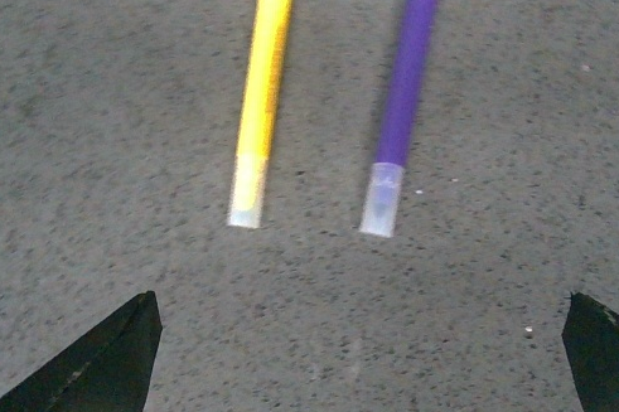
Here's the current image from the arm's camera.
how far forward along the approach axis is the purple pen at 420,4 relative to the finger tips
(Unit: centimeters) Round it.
The purple pen at 420,4: 19 centimeters.
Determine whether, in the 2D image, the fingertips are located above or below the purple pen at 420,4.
The fingertips appear below the purple pen at 420,4 in the 2D image.
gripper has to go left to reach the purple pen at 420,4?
No
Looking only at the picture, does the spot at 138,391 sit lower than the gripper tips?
Yes.
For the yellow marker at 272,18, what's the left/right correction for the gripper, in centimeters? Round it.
3 centimeters to the left or so.
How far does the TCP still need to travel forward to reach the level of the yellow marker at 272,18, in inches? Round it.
Still 7 inches.
